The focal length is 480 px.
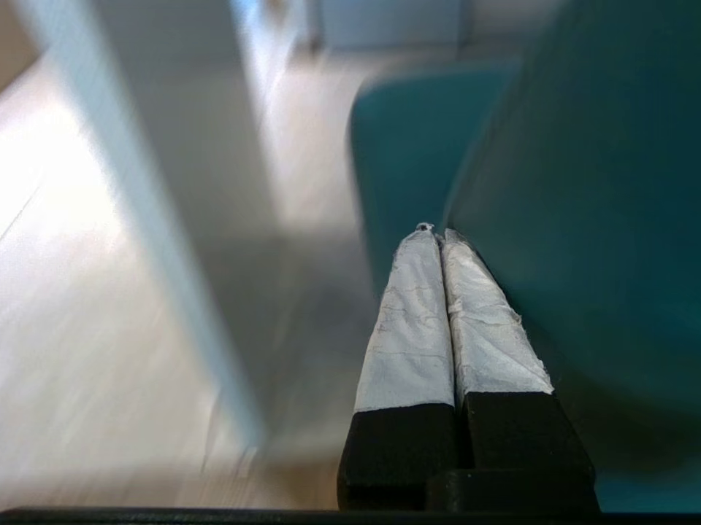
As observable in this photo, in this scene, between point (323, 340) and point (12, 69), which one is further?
point (12, 69)

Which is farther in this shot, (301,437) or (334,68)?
(334,68)

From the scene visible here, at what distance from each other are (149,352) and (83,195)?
0.708 m

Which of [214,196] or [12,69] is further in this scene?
[12,69]

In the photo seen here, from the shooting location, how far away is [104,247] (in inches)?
51.85

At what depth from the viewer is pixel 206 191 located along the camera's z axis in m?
0.650

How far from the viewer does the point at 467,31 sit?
2177 mm

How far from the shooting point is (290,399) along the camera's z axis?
36.78 inches

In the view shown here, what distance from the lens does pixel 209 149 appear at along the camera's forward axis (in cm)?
68.3

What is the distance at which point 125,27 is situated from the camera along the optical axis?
17.08 inches

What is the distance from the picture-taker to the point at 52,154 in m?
1.697

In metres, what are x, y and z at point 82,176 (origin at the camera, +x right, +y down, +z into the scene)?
(-0.838, -0.270, 1.580)

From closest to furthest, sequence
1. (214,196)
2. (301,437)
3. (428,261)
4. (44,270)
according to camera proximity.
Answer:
1. (428,261)
2. (214,196)
3. (301,437)
4. (44,270)

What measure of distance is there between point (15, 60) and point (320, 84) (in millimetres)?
1306

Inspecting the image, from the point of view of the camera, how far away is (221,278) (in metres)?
0.693

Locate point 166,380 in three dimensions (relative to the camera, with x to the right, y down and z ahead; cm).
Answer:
(-36.5, 23.8, 98.8)

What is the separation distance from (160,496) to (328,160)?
1089 millimetres

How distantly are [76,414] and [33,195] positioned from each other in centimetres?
86.3

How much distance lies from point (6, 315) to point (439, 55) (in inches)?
72.19

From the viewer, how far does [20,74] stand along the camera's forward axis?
2.192 meters

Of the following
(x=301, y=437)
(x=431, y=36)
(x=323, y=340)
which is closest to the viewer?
(x=301, y=437)

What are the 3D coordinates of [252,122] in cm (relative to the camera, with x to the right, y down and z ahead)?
(-20.5, -29.9, 103.7)

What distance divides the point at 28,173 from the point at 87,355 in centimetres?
87.1
